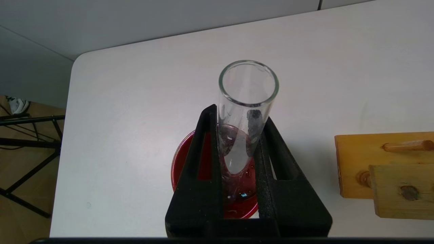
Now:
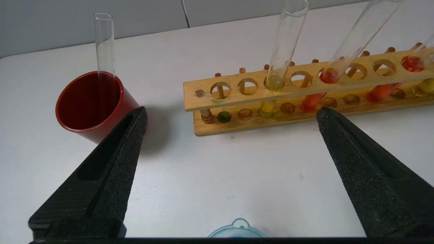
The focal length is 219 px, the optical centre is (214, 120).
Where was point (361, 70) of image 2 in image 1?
out of view
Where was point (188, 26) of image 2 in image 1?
[318, 9]
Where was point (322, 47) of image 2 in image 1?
out of view
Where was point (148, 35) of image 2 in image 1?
[254, 23]
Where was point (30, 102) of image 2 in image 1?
[118, 116]
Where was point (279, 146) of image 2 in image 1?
out of view
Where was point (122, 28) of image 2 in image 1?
[221, 16]
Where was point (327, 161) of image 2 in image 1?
out of view
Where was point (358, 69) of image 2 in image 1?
out of view
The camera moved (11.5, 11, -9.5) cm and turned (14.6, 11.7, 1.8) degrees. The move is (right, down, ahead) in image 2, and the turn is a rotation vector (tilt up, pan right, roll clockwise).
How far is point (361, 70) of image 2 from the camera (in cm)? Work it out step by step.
Same point in image 1: out of view, so can't triangulate
Depth by eye ≈ 24.0 cm
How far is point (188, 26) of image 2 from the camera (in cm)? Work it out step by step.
Same point in image 1: (318, 9)
Lens distortion: small
With the camera's turn undone = (318, 9) rotated by (-14.6, -11.7, -1.8) degrees = (259, 75)
Parallax in x = 259 - 188 = 71 px
Pixels from centre = 259 - 214 = 45 px
Depth = (focal length × move right - pixels from centre × move ahead) / parallax = (219 × 11.5 - 45 × (-9.5)) / 71 = (2518.5 - (-427.5)) / 71 = 2946 / 71 = 41.5 cm
